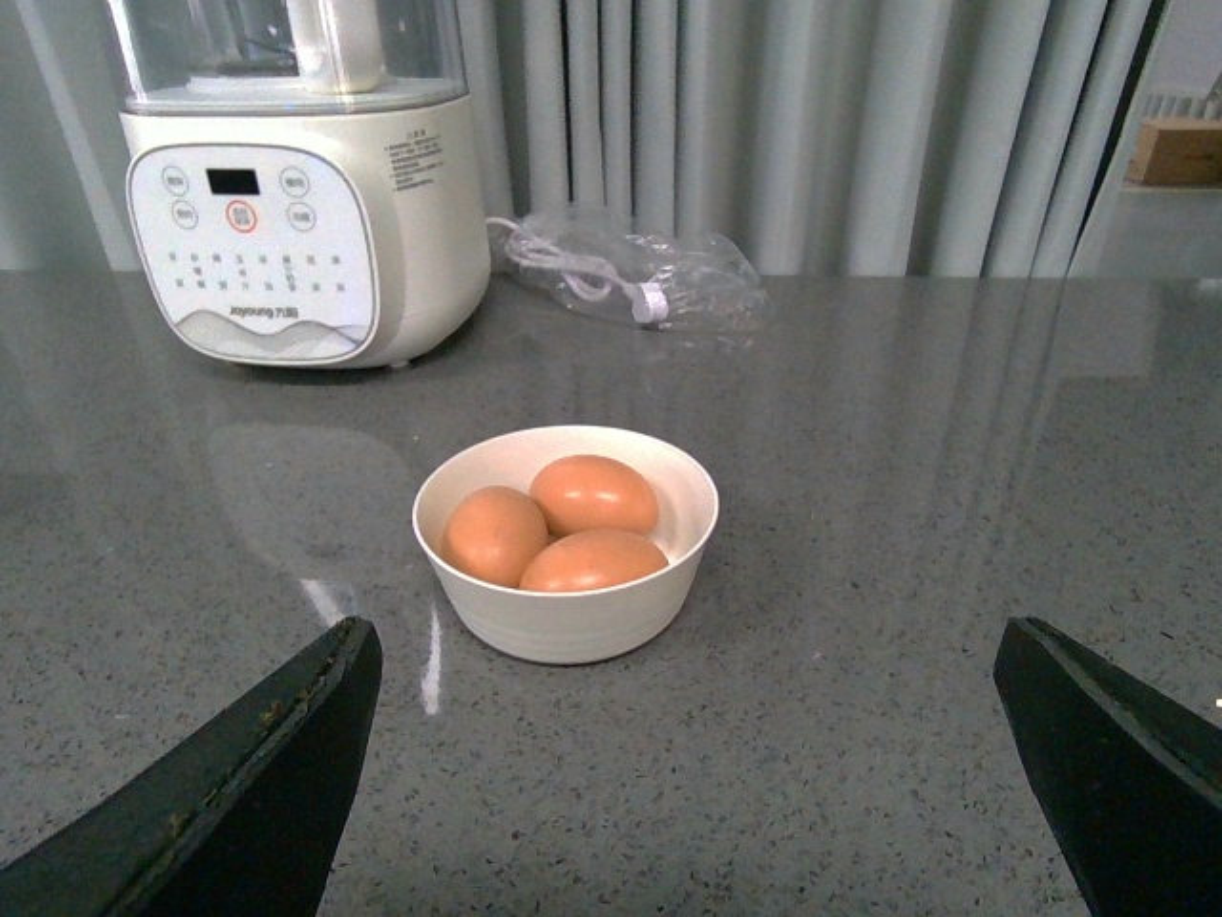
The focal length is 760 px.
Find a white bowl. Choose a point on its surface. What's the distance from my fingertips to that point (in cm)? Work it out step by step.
Where the fingertips would meet: at (672, 639), depth ≈ 10.0 cm
White bowl: at (566, 629), depth ≈ 26.0 cm
Forward = object depth - fingertip depth = 26.0 - 10.0 = 16.0 cm
Right of the fingertips ≈ -2.4 cm
Down from the fingertips ≈ 3.2 cm
Total distance = sqrt(forward^2 + right^2 + down^2) = sqrt(16.0^2 + (-2.4)^2 + 3.2^2) = 16.5 cm
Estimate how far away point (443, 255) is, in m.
0.491
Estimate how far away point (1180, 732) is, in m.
0.074
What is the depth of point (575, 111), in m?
0.644
